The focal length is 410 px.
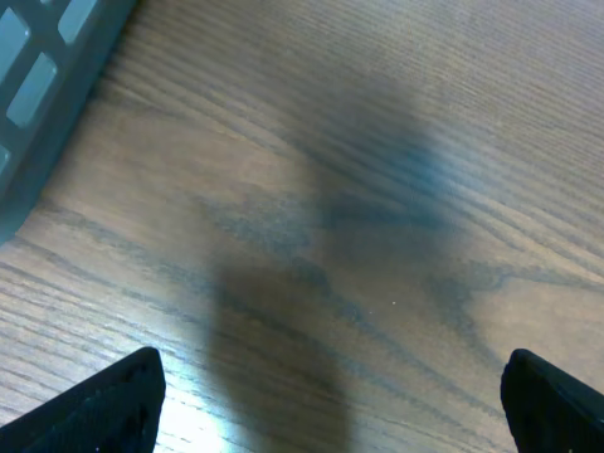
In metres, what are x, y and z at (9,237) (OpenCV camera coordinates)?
(-0.124, 0.005, 0.181)

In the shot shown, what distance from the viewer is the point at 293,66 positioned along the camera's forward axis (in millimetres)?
213

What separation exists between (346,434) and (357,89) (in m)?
0.168

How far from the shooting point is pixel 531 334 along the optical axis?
0.195 metres

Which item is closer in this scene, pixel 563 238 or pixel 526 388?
pixel 526 388

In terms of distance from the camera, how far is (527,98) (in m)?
0.223

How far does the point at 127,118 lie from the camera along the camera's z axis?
19.9 cm

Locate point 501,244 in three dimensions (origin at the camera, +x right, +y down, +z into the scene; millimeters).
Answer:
(103, 9, 204)

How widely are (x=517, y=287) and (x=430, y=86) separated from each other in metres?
0.116

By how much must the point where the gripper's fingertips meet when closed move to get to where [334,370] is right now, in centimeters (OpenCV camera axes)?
(0.9, 3.1, 8.9)

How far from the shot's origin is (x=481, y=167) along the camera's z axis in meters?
0.211

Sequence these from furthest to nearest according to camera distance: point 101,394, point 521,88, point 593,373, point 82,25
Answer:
1. point 521,88
2. point 593,373
3. point 82,25
4. point 101,394

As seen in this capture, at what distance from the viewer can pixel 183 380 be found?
178 mm

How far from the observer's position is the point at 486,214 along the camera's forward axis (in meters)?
0.206

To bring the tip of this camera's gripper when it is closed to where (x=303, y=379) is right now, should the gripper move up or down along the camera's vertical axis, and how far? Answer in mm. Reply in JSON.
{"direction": "down", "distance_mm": 34}

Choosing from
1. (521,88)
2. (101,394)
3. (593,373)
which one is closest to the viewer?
(101,394)

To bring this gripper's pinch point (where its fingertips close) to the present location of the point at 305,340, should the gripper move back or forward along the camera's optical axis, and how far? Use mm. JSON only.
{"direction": "forward", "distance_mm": 90}

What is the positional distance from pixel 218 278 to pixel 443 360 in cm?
11.2

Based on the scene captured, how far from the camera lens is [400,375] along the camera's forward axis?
0.186 meters

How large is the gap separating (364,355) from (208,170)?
113 millimetres

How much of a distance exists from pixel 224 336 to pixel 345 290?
0.058 meters

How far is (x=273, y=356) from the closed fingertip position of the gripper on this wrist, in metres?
0.093

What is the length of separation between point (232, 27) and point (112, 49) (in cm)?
5.9

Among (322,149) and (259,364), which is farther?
(322,149)

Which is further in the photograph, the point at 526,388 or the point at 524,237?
the point at 524,237

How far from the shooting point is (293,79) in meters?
0.211

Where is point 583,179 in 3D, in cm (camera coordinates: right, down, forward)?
(15.7, -2.6, 21.6)
